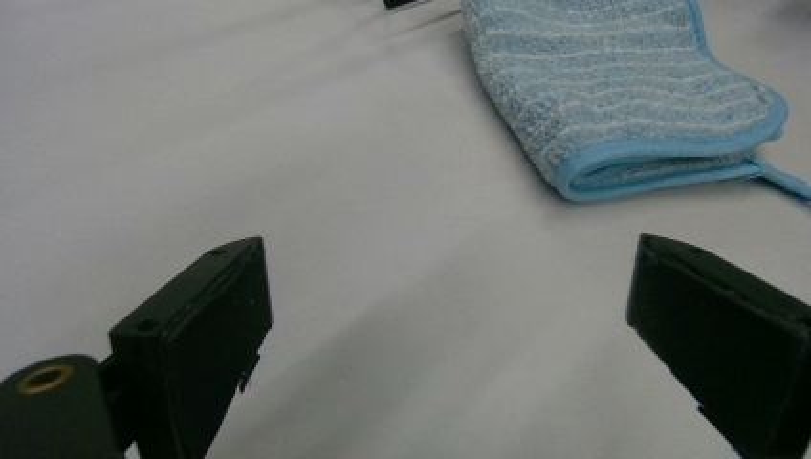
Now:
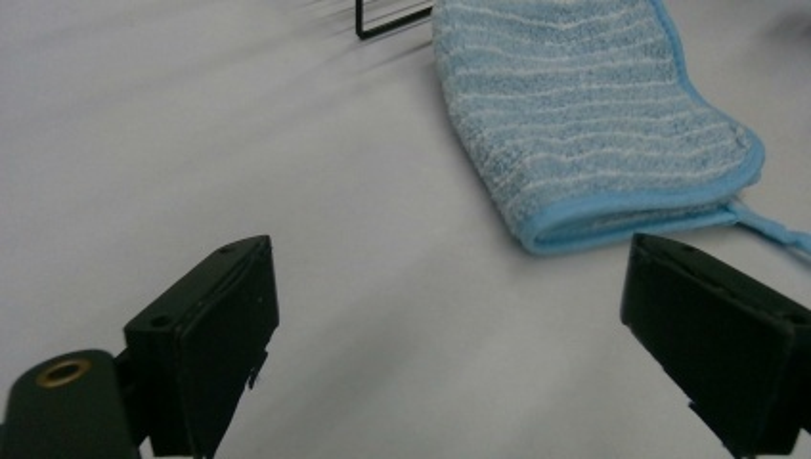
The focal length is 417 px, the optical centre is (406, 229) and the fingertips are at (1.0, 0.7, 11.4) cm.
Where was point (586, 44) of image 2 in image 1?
[607, 13]
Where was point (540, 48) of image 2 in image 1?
[564, 15]
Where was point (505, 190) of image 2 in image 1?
[540, 138]
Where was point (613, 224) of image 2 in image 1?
[641, 175]
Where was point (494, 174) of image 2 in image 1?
[528, 125]
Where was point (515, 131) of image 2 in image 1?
[546, 84]
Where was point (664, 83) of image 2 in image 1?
[684, 49]
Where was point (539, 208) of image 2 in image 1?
[576, 150]
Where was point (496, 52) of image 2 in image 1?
[523, 15]
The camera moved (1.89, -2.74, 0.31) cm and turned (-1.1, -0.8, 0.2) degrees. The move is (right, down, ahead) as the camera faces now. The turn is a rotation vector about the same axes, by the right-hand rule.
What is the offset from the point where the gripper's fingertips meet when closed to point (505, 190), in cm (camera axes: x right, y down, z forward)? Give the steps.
Same point in image 1: (540, 138)
Lens distortion: small
With the camera's turn undone = (540, 138) rotated by (1.1, 0.8, -0.2) degrees = (547, 129)
Shift in y = 129 - 190 = -61 px
Pixels from centre = 129 - 229 = -100 px
Depth = (focal length * move down - pixels from centre * move ahead) / shift = (417 * (-2.74) - (-100) * 0.31) / (-61) = (-1142.58 - (-31)) / (-61) = -1111.58 / (-61) = 18.2 cm
Right of the camera = (x - centre x) * depth / focal length = (505 - 406) * 18.2 / 417 = 4.3 cm
Down from the camera = (y - centre y) * depth / focal length = (190 - 229) * 18.2 / 417 = -1.7 cm
Offset = (right, down, depth) - fingertips = (4.3, -1.7, 18.2) - (1.0, 0.7, 11.4) = (3.3, -2.4, 6.8) cm
Between the fingers? no
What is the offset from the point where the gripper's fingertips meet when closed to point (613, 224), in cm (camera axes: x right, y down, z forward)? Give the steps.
Same point in image 1: (641, 175)
Lens distortion: small
With the camera's turn undone = (641, 175) rotated by (1.1, 0.8, -0.2) degrees = (649, 166)
Shift in y = 166 - 224 = -58 px
Pixels from centre = 166 - 229 = -63 px
Depth = (focal length * move down - pixels from centre * move ahead) / shift = (417 * (-2.74) - (-63) * 0.31) / (-58) = (-1142.58 - (-19.53)) / (-58) = -1123.05 / (-58) = 19.4 cm
Right of the camera = (x - centre x) * depth / focal length = (613 - 406) * 19.4 / 417 = 9.6 cm
Down from the camera = (y - centre y) * depth / focal length = (224 - 229) * 19.4 / 417 = -0.2 cm
Offset = (right, down, depth) - fingertips = (9.6, -0.2, 19.4) - (1.0, 0.7, 11.4) = (8.6, -0.9, 8.0) cm
Between the fingers? no
